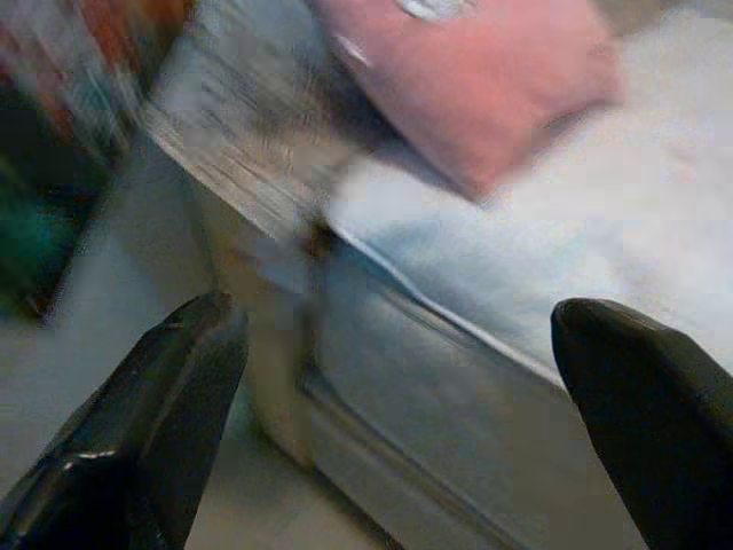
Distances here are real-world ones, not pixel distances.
Pixel 674,236 and pixel 278,158: distance? -> 40.2 centimeters
checking depth order, pixel 194,313 or pixel 278,158 nearer the camera? -> pixel 194,313
From this vantage point, how far off is pixel 286,528? -> 83.2 centimeters
What's the camera's distance to pixel 166,344? -> 7.4 centimeters
Of pixel 316,18 and pixel 164,387, which is a longer way from the camera? -> pixel 316,18
